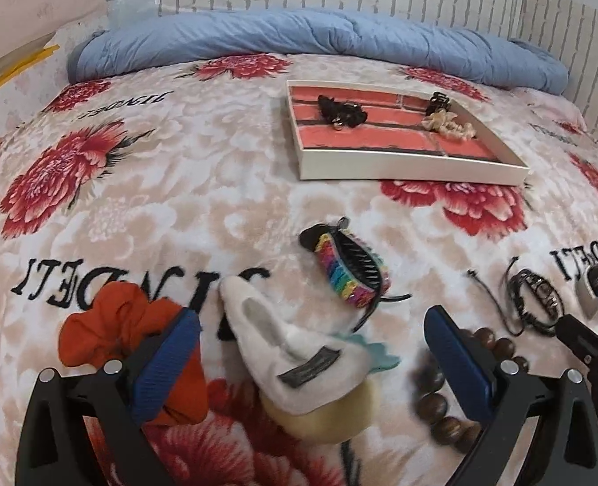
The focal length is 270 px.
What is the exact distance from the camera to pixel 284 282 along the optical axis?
0.651ft

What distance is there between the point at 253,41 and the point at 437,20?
964 millimetres

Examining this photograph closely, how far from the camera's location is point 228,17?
0.63 metres

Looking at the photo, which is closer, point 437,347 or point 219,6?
point 437,347

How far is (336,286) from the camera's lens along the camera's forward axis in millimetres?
189

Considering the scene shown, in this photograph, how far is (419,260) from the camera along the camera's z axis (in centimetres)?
21.7

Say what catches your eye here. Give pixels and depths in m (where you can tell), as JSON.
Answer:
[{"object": "orange scrunchie", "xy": [111, 327], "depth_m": 0.124}, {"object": "white tray", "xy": [413, 169], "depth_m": 0.273}, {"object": "black scrunchie", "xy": [340, 111], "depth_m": 0.357}, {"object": "floral blanket", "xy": [177, 172], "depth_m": 0.278}, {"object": "cream hair tie", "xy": [448, 124]}, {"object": "folded blue quilt", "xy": [310, 39], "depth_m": 0.660}]

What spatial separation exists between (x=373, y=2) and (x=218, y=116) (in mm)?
1092

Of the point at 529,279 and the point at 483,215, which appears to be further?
the point at 483,215

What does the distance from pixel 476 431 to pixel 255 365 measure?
140mm

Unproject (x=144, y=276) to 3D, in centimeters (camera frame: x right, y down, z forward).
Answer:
(-12.3, 2.7, 19.3)

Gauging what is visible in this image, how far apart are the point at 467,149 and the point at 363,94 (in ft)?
0.67

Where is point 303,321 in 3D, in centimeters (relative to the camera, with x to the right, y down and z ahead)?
(0.3, 5.3, 17.9)

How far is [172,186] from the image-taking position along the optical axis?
10.34 inches

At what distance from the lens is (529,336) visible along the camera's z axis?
15.8cm

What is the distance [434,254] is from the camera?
220mm

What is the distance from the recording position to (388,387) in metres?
0.15

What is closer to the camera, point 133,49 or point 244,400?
point 244,400
